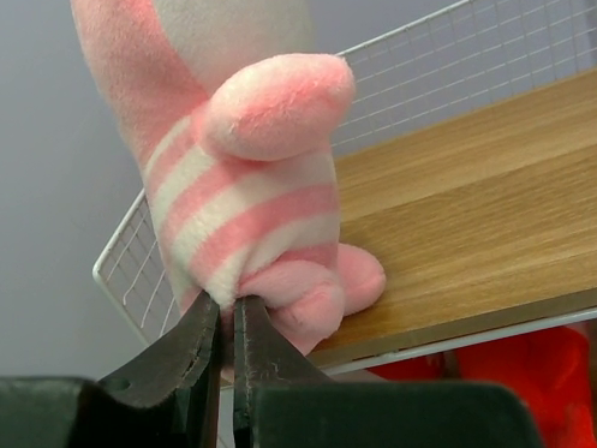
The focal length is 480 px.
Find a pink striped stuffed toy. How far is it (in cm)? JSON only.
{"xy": [195, 30], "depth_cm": 11.9}
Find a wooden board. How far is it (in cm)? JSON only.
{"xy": [491, 213], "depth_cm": 21.9}
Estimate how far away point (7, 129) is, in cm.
39.2
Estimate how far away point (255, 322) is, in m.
0.108
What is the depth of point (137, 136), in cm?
13.7
